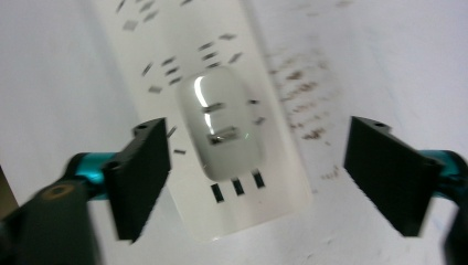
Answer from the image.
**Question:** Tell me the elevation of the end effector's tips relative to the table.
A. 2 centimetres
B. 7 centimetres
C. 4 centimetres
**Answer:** B.

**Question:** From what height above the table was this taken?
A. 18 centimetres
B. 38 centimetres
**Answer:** A.

